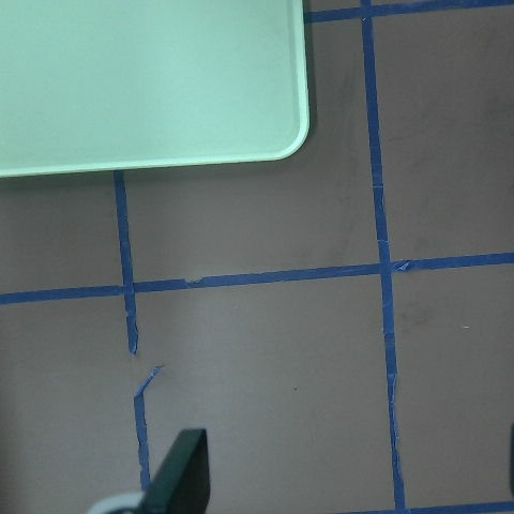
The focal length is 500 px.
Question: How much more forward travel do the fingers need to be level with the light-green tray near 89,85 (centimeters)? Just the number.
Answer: 32.1

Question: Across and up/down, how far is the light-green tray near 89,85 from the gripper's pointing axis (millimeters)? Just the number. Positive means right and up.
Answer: (-229, 187)

